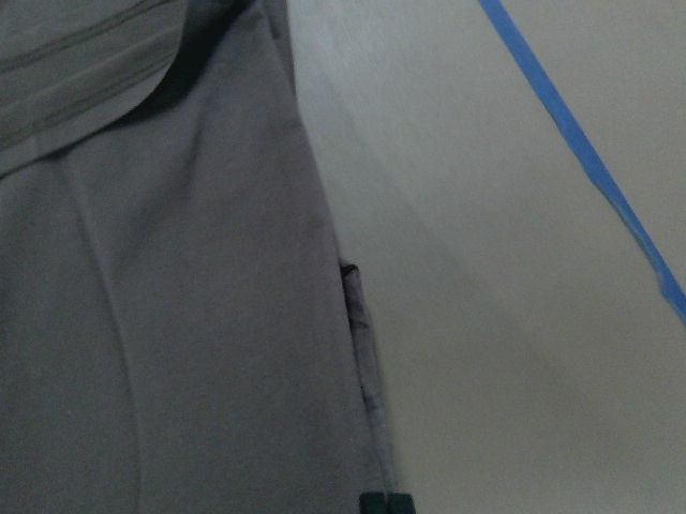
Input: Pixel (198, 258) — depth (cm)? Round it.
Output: about 26 centimeters
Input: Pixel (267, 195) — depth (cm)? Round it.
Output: about 26 centimeters
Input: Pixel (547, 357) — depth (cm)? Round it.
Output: about 23 centimeters
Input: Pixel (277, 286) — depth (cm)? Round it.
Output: about 25 centimeters
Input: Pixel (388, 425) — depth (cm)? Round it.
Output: about 24 centimeters
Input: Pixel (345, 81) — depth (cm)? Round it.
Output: about 26 centimeters
